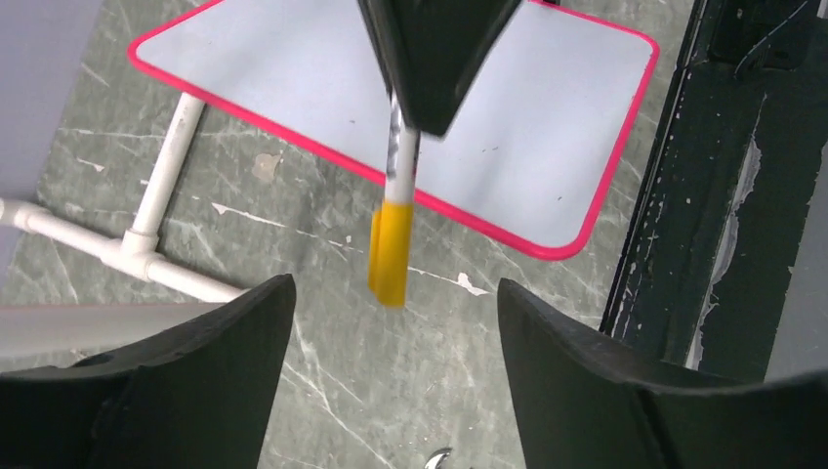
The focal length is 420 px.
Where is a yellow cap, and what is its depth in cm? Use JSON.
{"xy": [394, 215], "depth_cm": 14.0}
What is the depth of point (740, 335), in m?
0.34
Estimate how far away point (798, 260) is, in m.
0.34
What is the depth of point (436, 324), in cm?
40.7
